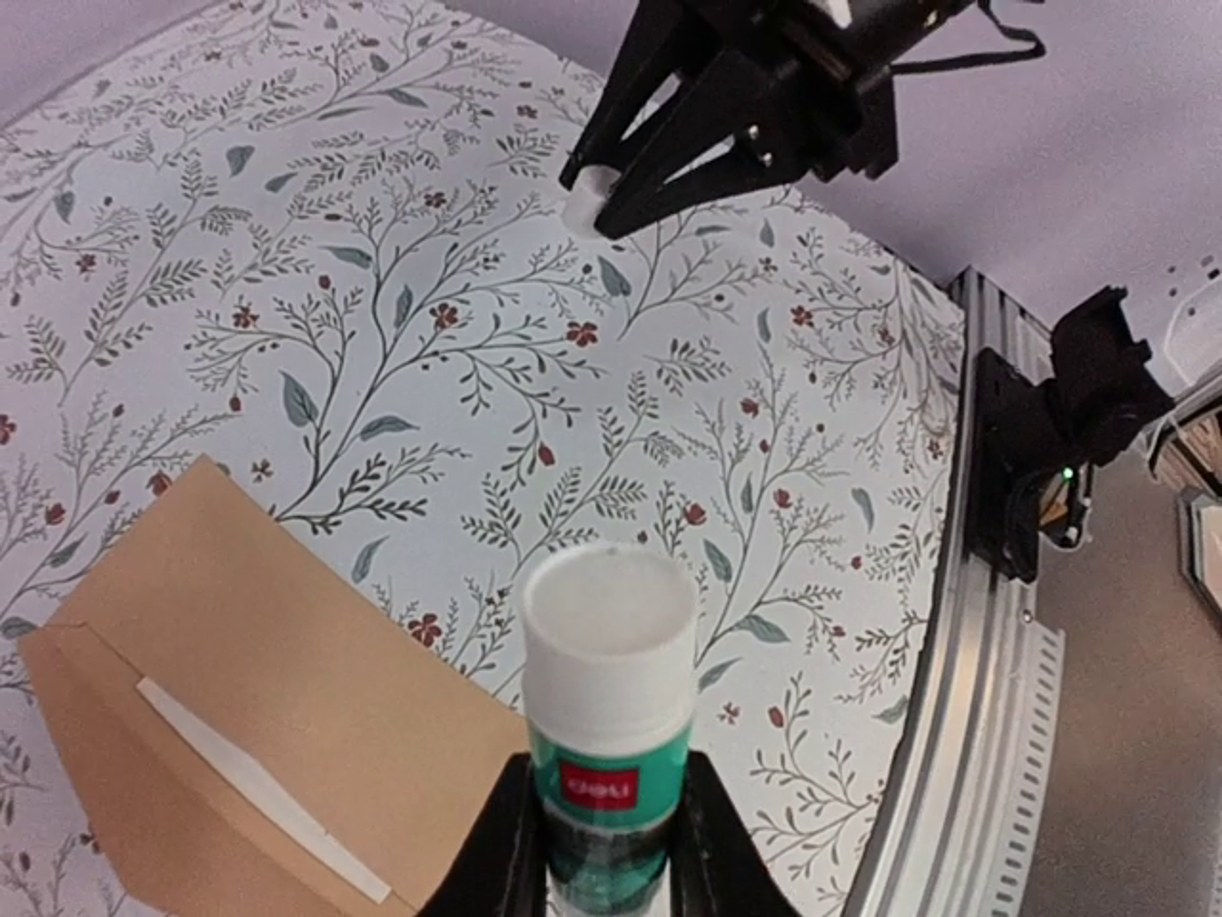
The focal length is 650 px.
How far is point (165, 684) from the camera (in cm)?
20.8
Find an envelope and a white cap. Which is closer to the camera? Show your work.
Envelope: at (210, 612), depth: about 22.9 cm
White cap: at (608, 610), depth: about 5.9 cm
Comparison: 5.9 < 22.9
Answer: white cap
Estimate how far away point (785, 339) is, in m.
0.406
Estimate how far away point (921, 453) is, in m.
0.401
